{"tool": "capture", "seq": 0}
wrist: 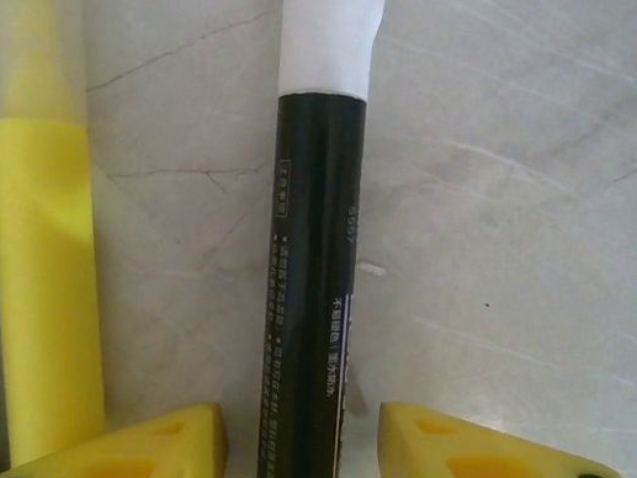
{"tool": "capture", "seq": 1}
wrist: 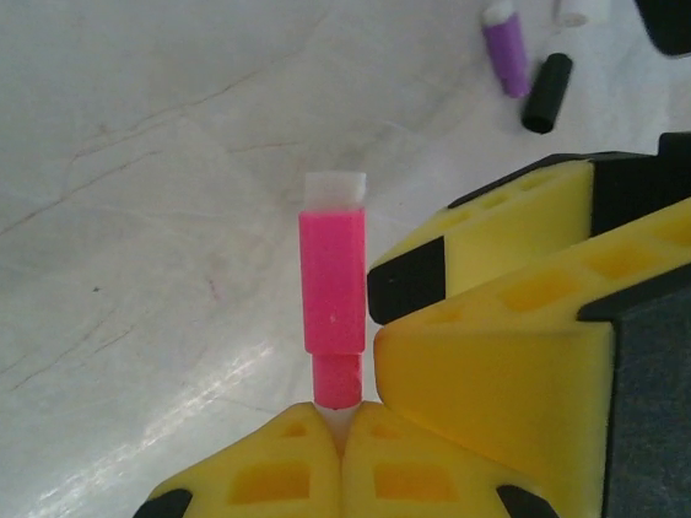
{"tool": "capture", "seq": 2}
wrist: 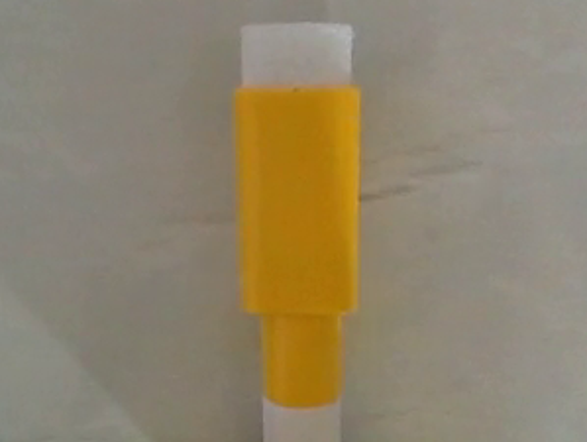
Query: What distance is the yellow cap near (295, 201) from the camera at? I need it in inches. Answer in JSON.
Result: {"result_in": 3.1}
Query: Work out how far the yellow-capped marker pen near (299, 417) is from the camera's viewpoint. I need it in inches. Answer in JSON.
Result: {"result_in": 3.3}
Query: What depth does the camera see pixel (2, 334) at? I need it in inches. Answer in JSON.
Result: {"result_in": 3.6}
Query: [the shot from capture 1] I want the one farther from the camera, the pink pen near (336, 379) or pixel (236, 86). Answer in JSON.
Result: {"result": "pixel (236, 86)"}
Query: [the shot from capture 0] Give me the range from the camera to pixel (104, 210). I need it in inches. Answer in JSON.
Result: {"result_in": 3.4}
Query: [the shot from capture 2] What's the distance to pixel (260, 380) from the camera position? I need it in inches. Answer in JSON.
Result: {"result_in": 3.7}
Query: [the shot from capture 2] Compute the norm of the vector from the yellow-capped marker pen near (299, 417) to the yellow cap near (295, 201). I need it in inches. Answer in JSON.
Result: {"result_in": 1.0}
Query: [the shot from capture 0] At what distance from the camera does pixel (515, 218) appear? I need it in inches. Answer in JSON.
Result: {"result_in": 3.7}
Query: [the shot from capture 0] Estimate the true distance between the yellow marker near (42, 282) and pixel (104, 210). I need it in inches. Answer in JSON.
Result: {"result_in": 0.7}
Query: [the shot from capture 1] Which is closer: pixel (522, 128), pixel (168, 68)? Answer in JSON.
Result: {"result": "pixel (168, 68)"}
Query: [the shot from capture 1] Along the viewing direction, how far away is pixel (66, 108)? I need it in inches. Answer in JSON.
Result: {"result_in": 4.2}
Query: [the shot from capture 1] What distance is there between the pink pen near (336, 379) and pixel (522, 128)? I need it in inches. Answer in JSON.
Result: {"result_in": 7.8}
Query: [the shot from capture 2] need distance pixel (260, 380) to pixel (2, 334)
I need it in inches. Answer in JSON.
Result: {"result_in": 1.2}
